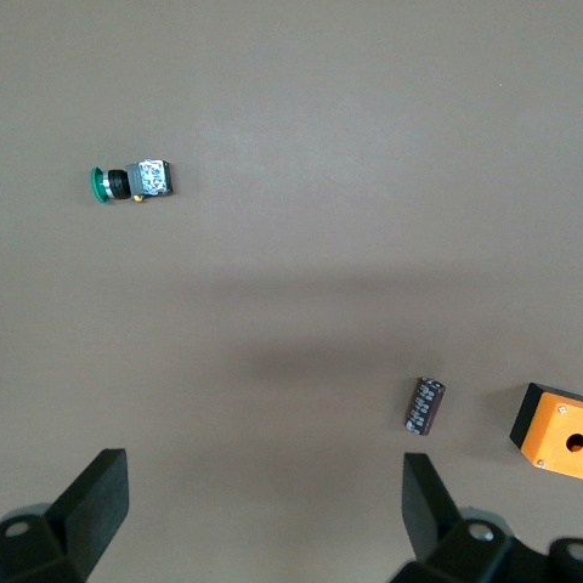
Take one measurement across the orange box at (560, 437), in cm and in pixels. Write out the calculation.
Actual size ≈ 8.7 cm
Edge pixels: (548, 470), (576, 396)
Size in pixels = √((576 − 548)² + (470 − 396)²) = 79 px
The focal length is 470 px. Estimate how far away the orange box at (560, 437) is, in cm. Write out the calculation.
Distance = focal length × actual size ÷ size in pixels = 470 × 8.7 ÷ 79 = 51.8 cm
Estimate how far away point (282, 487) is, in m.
0.585
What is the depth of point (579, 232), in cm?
52.7
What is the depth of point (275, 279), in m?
0.539
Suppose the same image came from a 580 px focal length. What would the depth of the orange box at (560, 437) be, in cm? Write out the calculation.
Distance = focal length × actual size ÷ size in pixels = 580 × 8.7 ÷ 79 = 63.9 cm
